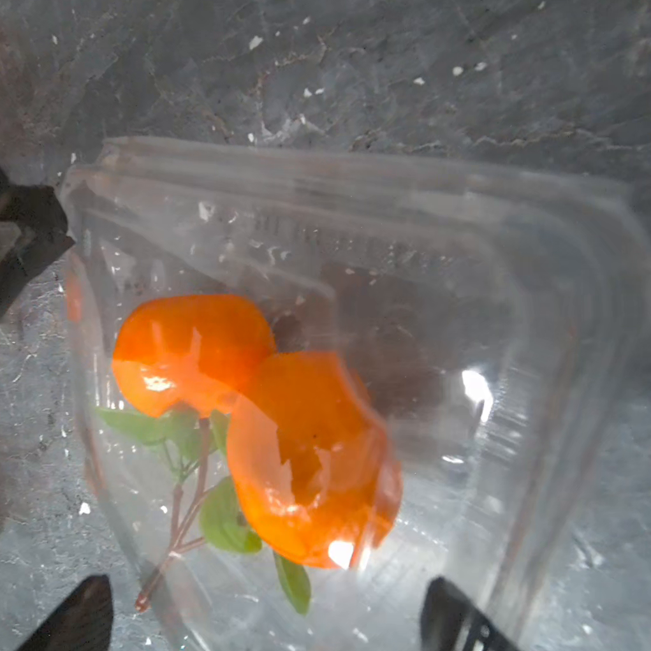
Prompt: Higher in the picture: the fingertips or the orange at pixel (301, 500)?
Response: the orange at pixel (301, 500)

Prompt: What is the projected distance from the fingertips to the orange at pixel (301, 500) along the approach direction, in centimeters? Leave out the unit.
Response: 3.7

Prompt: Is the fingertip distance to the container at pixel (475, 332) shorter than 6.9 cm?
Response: nope

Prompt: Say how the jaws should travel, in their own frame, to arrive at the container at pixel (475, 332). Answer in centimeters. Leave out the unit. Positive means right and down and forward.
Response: (7.5, -2.3, 8.5)

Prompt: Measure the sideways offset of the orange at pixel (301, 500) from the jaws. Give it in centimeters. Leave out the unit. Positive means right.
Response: 0.8

